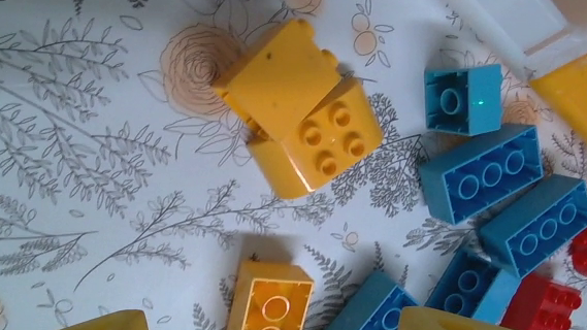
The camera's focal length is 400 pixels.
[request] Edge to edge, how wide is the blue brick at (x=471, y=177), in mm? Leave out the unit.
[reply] 36
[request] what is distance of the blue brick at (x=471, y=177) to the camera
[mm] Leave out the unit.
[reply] 211
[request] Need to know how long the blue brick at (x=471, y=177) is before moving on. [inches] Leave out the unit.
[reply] 2.7
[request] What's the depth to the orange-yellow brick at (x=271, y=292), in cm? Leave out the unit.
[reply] 18.9
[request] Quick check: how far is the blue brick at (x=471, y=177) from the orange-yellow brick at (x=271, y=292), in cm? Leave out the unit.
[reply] 12.1
